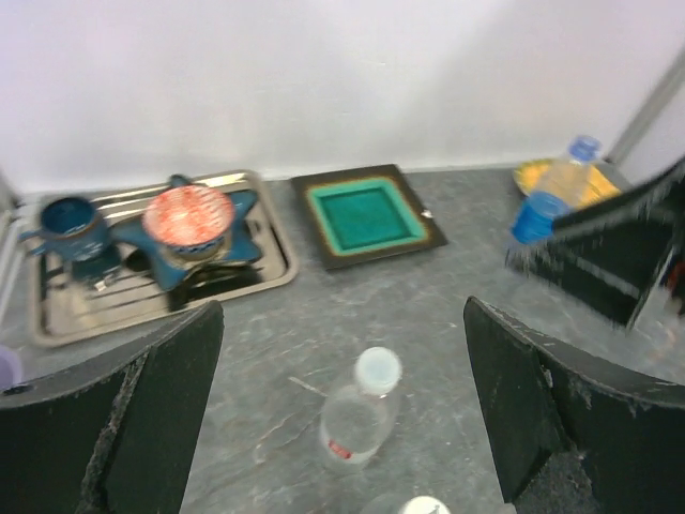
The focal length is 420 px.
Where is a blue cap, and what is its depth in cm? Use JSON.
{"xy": [583, 149], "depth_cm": 53.7}
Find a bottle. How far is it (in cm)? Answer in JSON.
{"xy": [360, 411], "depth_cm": 33.0}
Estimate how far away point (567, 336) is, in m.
0.61
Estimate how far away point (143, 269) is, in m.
0.59
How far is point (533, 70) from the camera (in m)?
0.73
